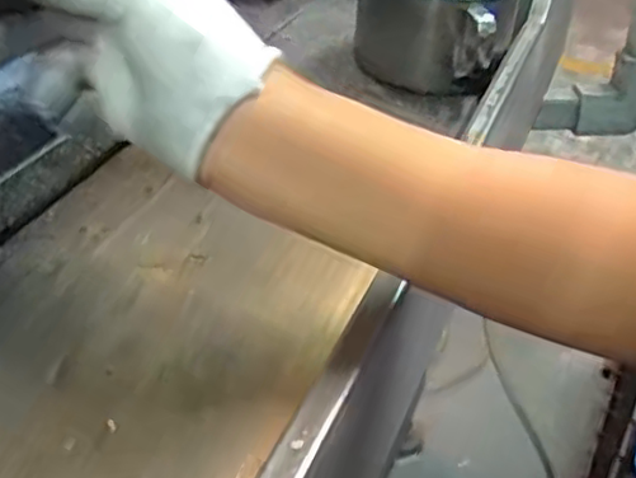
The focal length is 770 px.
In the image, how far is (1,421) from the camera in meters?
0.333

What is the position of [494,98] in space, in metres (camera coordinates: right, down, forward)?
(0.128, -0.102, 0.554)

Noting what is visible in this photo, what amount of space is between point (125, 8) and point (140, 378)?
163mm

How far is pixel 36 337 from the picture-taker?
36.5 cm

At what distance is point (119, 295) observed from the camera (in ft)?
1.269

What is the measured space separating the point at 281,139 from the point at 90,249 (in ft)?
0.538

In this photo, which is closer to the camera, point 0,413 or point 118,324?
point 0,413

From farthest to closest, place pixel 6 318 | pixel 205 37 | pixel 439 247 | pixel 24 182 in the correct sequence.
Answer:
1. pixel 24 182
2. pixel 6 318
3. pixel 439 247
4. pixel 205 37

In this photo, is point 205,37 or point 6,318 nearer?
point 205,37

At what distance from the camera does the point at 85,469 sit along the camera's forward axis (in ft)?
1.044

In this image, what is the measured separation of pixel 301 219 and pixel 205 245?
111 mm

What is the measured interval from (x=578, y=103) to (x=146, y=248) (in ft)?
2.837

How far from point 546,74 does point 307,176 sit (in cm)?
86.5

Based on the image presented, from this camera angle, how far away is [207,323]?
0.382 metres

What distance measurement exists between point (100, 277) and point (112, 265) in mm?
11

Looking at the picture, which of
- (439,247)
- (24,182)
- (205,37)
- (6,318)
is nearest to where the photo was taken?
(205,37)

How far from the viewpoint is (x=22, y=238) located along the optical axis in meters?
0.432

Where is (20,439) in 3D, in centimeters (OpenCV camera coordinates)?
(-12.4, 8.3, 32.8)

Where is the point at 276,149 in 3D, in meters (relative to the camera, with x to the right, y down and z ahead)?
(-0.016, -0.034, 0.294)

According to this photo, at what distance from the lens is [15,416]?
0.336 meters

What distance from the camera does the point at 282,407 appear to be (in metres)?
0.344

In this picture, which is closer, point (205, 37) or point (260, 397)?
point (205, 37)

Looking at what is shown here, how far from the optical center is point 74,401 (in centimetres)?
34.4
